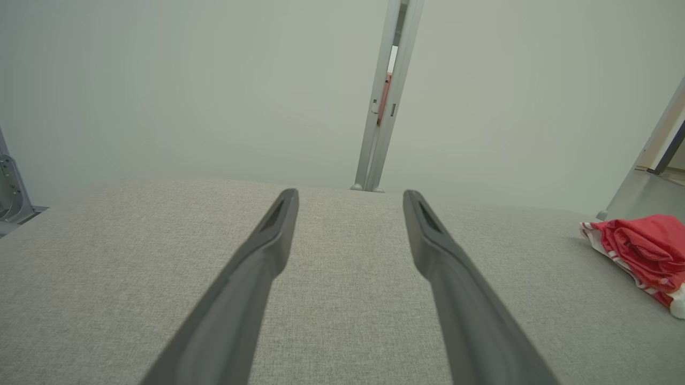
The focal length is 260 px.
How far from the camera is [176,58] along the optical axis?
631 mm

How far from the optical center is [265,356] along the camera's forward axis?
0.205m

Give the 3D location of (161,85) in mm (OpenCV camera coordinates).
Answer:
(-460, -251, 654)

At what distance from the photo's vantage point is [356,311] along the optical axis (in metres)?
0.251

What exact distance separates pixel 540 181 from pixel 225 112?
1.027 metres

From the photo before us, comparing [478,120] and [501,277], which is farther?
[478,120]

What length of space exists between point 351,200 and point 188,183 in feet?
0.915

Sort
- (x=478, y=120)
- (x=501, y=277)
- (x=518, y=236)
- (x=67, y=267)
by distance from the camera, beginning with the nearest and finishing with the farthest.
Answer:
(x=67, y=267) < (x=501, y=277) < (x=518, y=236) < (x=478, y=120)

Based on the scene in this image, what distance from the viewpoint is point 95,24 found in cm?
57.9

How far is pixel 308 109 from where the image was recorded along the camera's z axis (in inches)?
28.17

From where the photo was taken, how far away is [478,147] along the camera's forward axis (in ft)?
2.643

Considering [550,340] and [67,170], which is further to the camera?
[67,170]

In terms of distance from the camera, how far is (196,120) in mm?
699

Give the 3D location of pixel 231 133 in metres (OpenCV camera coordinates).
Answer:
(-0.305, -0.140, 0.724)

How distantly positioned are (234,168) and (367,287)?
0.620 m

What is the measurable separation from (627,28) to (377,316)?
1.056 meters

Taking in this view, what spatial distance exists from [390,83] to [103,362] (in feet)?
2.389

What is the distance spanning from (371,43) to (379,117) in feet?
0.633

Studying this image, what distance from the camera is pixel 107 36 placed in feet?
1.946

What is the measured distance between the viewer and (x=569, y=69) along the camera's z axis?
72.4cm

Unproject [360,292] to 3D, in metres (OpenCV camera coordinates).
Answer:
(0.019, 0.114, 0.271)

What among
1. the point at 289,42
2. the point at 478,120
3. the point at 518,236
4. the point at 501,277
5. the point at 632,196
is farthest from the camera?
the point at 632,196

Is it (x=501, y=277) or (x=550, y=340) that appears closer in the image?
(x=550, y=340)
